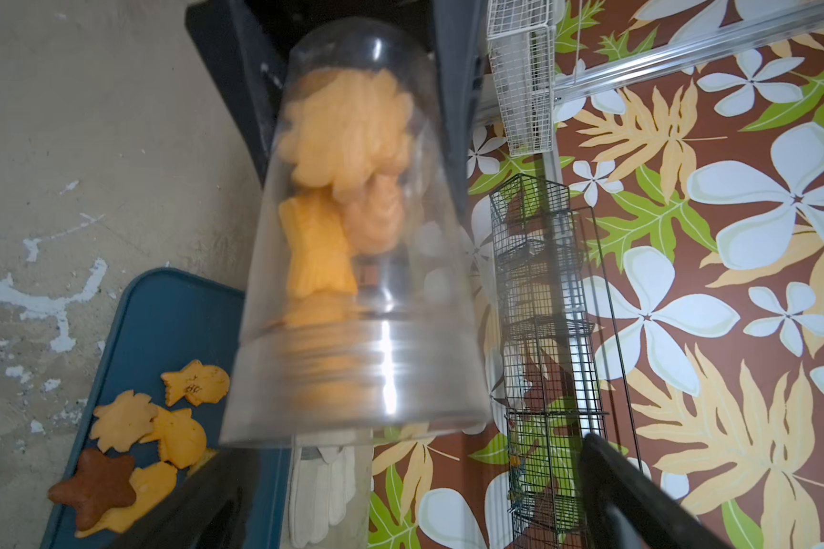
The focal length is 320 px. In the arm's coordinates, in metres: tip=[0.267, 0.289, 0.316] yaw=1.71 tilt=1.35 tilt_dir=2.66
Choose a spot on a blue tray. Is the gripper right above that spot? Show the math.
Blue tray: pixel (179, 314)
Going straight down, the gripper lands: left of the image
Offset right in the image ≈ 0.096 m
Offset up in the image ≈ 0.103 m
Image right, in the arm's axes = (cos(yaw), sin(yaw)) = (cos(1.71), sin(1.71)) = (-0.139, 0.990)
Image up, in the arm's axes = (-sin(yaw), cos(yaw)) = (-0.990, -0.139)
Move = offset right * image right + offset up * image up = 0.096 * (-0.139, 0.990) + 0.103 * (-0.990, -0.139) = (-0.115, 0.081) m
Goal = tip + move = (0.267, 0.289) + (-0.115, 0.081) = (0.152, 0.370) m
Length of the move = sqrt((-0.115)^2 + 0.081^2) = 0.141 m
Lined up (within 0.02 m)? 0.141 >= 0.02, so no
